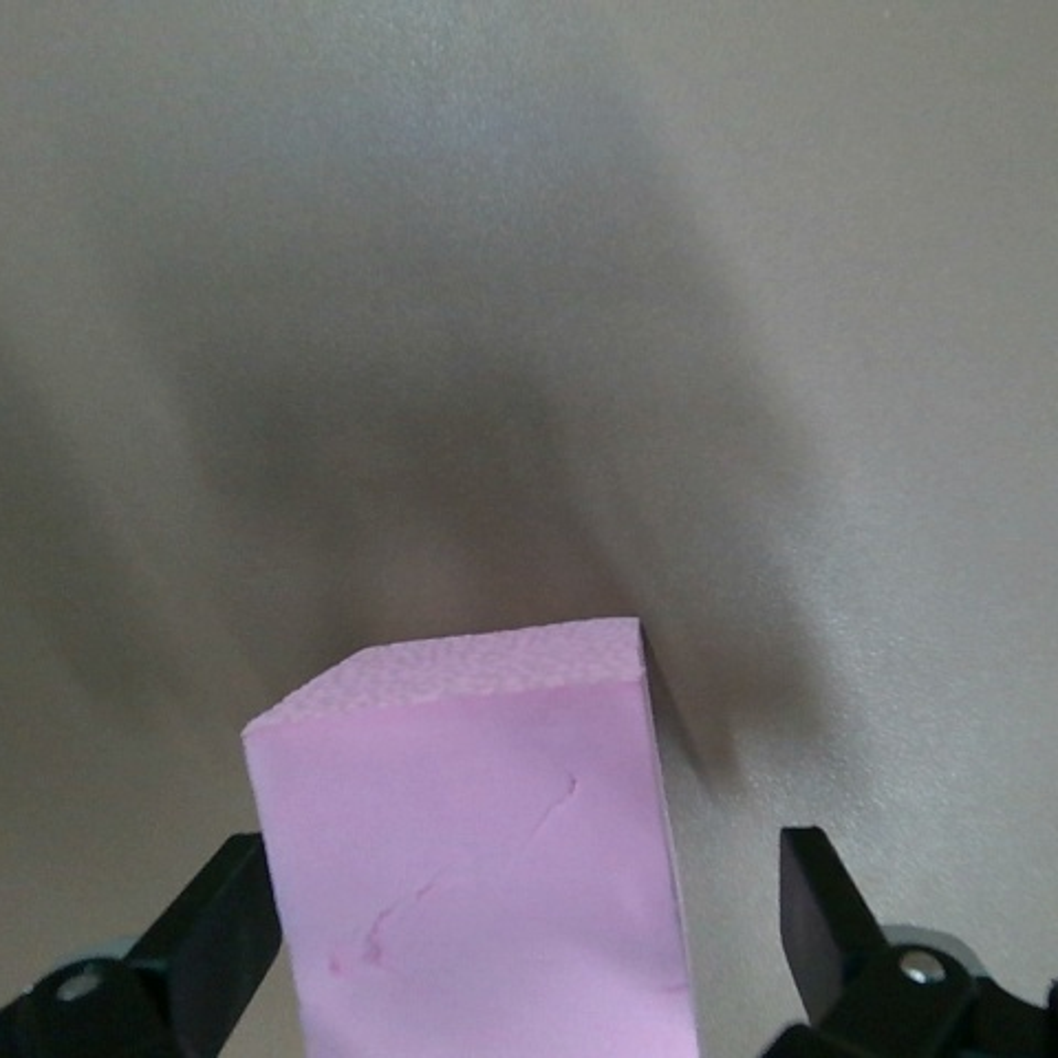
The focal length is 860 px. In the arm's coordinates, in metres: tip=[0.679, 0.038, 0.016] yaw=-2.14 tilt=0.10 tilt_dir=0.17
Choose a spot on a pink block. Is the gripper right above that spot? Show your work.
Pink block: at (461, 805)
Going straight down, the gripper lands at: (530, 842)
Offset right in the picture ≈ -0.005 m
Offset up in the picture ≈ 0.021 m
Picture right, in the arm's axes = (cos(yaw), sin(yaw)) = (cos(-2.14), sin(-2.14)) = (-0.539, -0.842)
Picture up, in the arm's axes = (-sin(yaw), cos(yaw)) = (0.842, -0.539)
Move = offset right × picture right + offset up × picture up = -0.005 × (-0.539, -0.842) + 0.021 × (0.842, -0.539) = (0.020, -0.007) m
Target = tip + move = (0.679, 0.038) + (0.020, -0.007) = (0.699, 0.031) m
Distance to move = √(0.020² + (-0.007)²) = 0.021 m
Lined up (within 0.02 m)? 0.021 ≥ 0.02, so no
